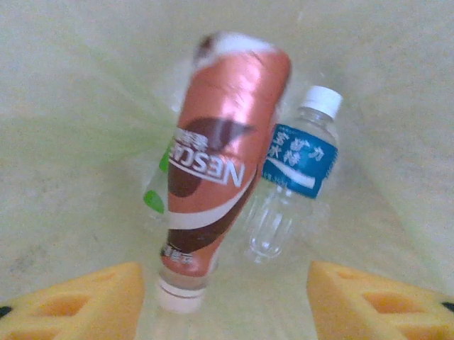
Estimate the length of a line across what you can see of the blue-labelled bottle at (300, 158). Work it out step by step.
True span ≈ 17.2 cm
Opposite edges: (258, 263), (329, 89)
Span in the image = sqrt((329 - 258)^2 + (263 - 89)^2) = 188 px
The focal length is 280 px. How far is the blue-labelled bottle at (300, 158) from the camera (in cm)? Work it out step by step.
Distance from the camera = focal length * true span / span in the image = 280 * 17.2 / 188 = 25.6 cm
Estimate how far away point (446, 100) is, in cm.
15.5
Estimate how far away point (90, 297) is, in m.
0.067
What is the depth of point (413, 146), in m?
0.190
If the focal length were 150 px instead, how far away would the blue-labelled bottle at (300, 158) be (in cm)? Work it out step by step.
Distance from the camera = focal length * true span / span in the image = 150 * 17.2 / 188 = 13.7 cm
